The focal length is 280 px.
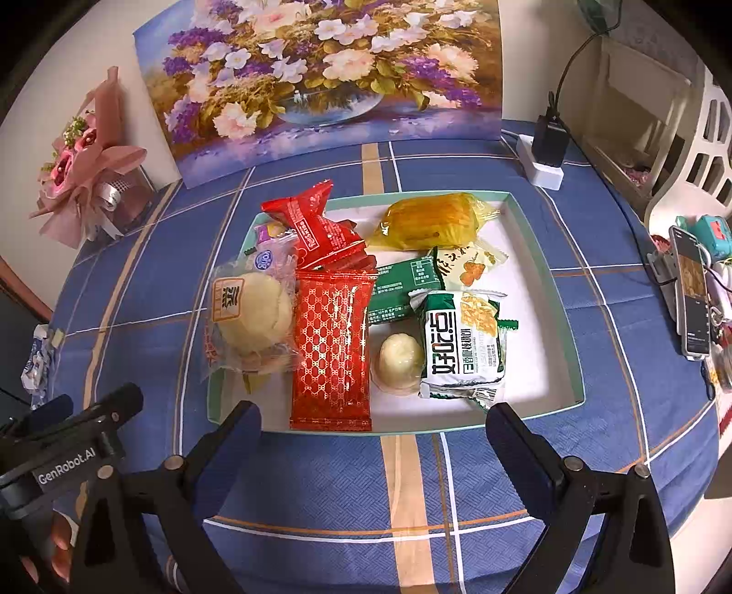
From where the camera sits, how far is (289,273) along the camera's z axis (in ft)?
0.61

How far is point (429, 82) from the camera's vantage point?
0.975ft

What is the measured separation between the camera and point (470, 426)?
0.16 metres

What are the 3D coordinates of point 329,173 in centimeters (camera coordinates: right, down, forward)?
(-5.7, -20.7, 35.1)

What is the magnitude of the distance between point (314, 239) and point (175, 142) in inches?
16.44

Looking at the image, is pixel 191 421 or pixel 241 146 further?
pixel 241 146

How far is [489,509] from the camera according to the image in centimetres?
15.3

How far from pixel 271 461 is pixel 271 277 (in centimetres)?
13.8

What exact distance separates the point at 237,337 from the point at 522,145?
0.44 metres

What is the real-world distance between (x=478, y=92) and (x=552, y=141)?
0.15 metres

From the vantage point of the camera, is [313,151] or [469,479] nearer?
[469,479]

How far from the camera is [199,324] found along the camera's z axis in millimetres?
260

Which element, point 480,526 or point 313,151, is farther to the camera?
point 313,151

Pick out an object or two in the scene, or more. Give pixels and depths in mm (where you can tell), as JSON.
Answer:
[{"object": "small round cake", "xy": [400, 359], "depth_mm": 180}, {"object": "red patterned packet", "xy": [331, 347], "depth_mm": 189}, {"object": "flower painting", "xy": [320, 78]}, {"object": "red pouch", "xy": [316, 229], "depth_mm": 208}, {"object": "clear-wrapped bun", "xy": [252, 315]}, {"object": "stand", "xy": [667, 292]}]

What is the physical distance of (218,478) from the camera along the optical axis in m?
0.07

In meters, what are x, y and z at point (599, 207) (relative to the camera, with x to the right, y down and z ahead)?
(0.324, -0.162, 0.274)

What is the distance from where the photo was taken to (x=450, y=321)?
0.17 meters

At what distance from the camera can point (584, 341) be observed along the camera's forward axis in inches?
7.82
